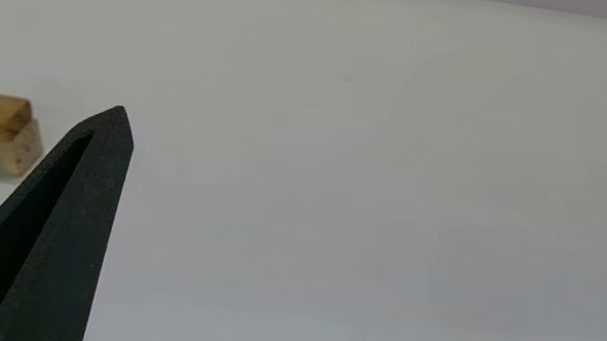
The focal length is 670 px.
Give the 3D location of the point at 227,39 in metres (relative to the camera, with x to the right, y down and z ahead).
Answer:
(-0.066, -0.115, 0.583)

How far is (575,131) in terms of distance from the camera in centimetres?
49.1

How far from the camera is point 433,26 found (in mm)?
622

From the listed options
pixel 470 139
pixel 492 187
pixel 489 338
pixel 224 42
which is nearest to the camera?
pixel 489 338

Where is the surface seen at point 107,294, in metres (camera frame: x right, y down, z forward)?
(-0.103, 0.065, 0.355)

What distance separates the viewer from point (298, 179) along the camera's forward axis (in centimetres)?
43.6

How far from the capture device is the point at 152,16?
2.011 ft

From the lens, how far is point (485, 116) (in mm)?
502

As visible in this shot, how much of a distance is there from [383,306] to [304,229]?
7.1 cm

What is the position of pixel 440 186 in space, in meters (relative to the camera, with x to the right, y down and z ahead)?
(0.090, 0.010, 0.435)

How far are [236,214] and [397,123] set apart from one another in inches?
5.95

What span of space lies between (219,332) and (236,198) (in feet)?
0.334

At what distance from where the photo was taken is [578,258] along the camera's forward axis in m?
0.387

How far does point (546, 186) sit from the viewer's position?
0.439m

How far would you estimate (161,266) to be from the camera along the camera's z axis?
37.1 centimetres

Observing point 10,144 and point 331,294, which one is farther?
point 10,144

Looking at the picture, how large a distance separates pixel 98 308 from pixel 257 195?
4.74 inches

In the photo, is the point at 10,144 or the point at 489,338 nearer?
the point at 489,338

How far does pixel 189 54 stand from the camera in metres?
0.557

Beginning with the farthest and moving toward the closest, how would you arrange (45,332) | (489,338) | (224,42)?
(224,42)
(489,338)
(45,332)

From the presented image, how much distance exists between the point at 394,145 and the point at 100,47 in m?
0.267

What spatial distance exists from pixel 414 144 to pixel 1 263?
399 mm
